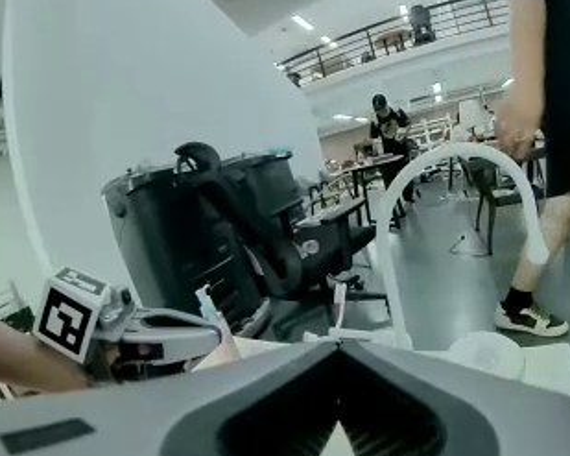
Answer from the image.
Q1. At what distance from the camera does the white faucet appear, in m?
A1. Approximately 0.26 meters.

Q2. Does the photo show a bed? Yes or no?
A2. No.

